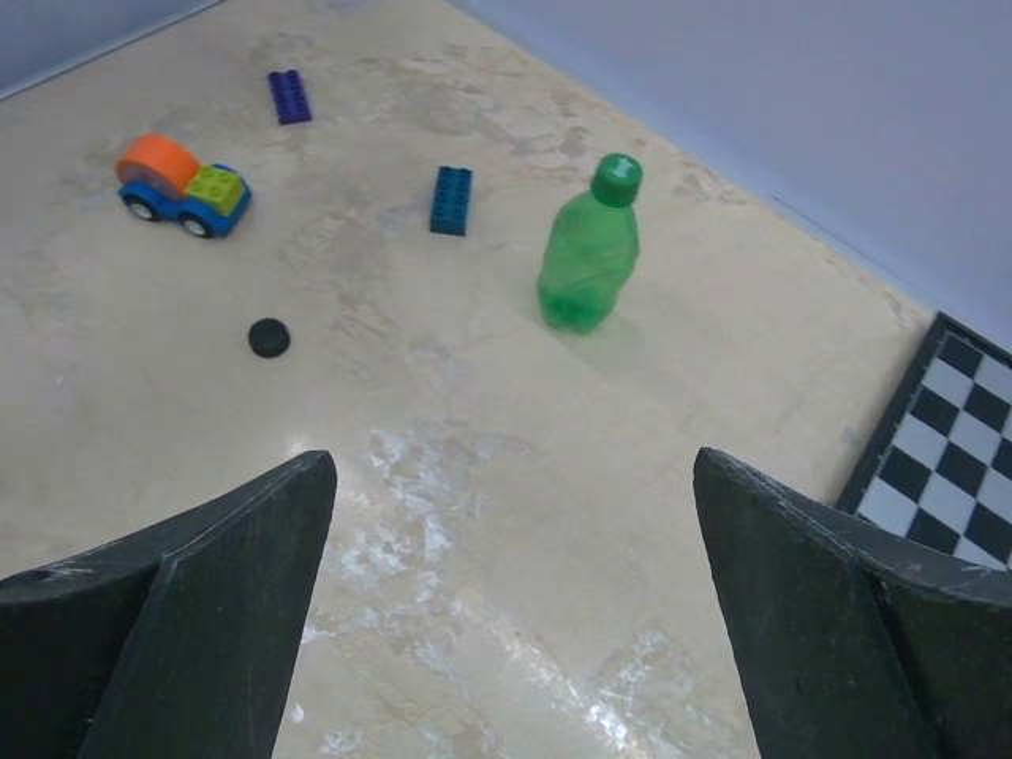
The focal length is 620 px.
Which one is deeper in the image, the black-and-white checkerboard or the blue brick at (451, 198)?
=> The blue brick is the more distant one.
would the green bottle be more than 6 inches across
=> No.
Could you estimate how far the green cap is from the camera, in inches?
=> It's 15 inches away.
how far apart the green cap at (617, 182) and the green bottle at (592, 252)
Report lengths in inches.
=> Straight line: 2 inches.
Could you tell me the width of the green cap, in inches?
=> About 1 inch.
